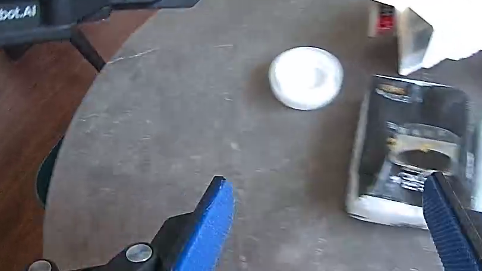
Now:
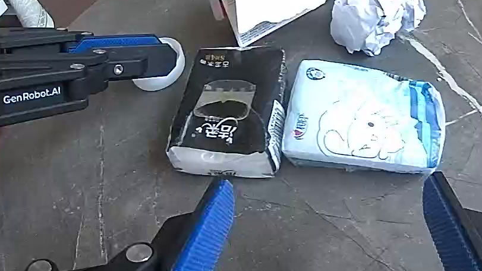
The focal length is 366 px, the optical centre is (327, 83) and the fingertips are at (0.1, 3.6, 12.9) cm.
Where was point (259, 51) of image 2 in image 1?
[439, 90]
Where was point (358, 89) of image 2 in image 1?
out of view
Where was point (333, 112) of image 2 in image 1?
out of view
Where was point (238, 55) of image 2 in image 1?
[418, 91]
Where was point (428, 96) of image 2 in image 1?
out of view
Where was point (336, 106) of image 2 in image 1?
out of view
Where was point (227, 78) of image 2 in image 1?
[425, 123]
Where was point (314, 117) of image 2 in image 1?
out of view
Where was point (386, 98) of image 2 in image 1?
out of view
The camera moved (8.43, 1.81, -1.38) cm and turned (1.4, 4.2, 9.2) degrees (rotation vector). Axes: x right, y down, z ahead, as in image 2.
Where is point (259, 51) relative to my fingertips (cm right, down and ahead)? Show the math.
In image 1: (439, 90)
Lens distortion: small
With the camera's turn undone = (439, 90) rotated by (-1.4, -4.2, -9.2) degrees = (411, 83)
Parallax in x = 411 - 259 = 152 px
Pixels from centre = 411 - 327 = 84 px
Depth = (focal length * move right - pixels from centre * move ahead) / parallax = (366 * 8.43 - 84 * (-1.38)) / 152 = (3085.38 - (-115.92)) / 152 = 3201.3 / 152 = 21.1 cm
Right of the camera = (x - centre x) * depth / focal length = (259 - 327) * 21.1 / 366 = -3.9 cm
Down from the camera = (y - centre y) * depth / focal length = (51 - 83) * 21.1 / 366 = -1.8 cm
Offset = (right, down, depth) - fingertips = (-3.9, -1.8, 21.1) - (0.1, 3.6, 12.9) = (-4.0, -5.4, 8.2) cm
Would closing now pinch that exact spot? no
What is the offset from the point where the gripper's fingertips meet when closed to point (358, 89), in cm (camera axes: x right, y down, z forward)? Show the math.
In image 1: out of view, so can't triangulate
Depth: about 17.9 cm
Right of the camera = (x - centre x) * depth / focal length = (358 - 327) * 17.9 / 366 = 1.5 cm
Down from the camera = (y - centre y) * depth / focal length = (89 - 83) * 17.9 / 366 = 0.3 cm
Offset = (right, down, depth) - fingertips = (1.5, 0.3, 17.9) - (0.1, 3.6, 12.9) = (1.4, -3.3, 5.0) cm
Would closing now pinch that exact spot? no
